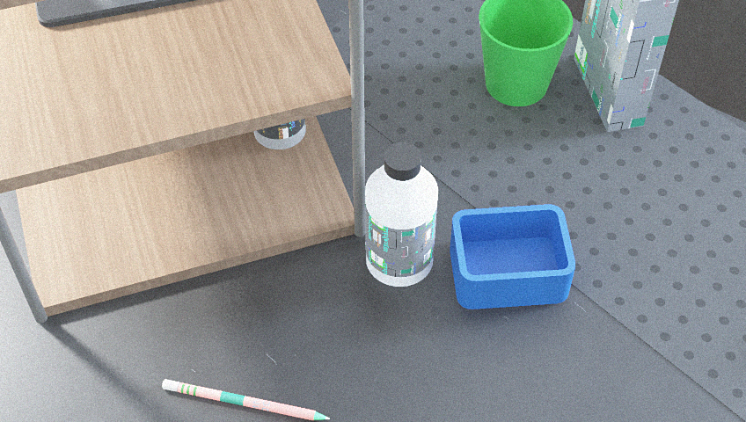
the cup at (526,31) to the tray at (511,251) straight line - 0.249 m
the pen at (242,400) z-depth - 0.924 m
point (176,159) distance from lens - 1.072 m
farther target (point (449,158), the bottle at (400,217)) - Point (449,158)
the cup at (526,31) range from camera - 1.136 m
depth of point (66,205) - 1.038 m
